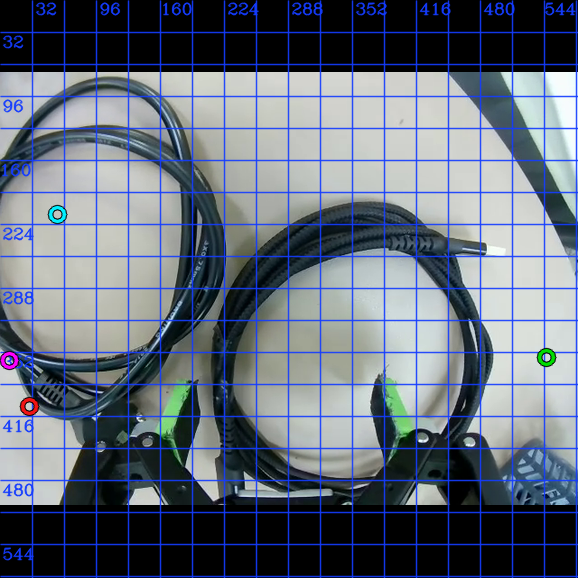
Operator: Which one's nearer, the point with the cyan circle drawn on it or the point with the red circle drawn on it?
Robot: The point with the cyan circle drawn on it.
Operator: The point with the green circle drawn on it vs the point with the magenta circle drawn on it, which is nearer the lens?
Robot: The point with the magenta circle drawn on it.
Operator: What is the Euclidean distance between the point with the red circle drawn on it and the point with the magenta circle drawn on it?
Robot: 3 centimetres.
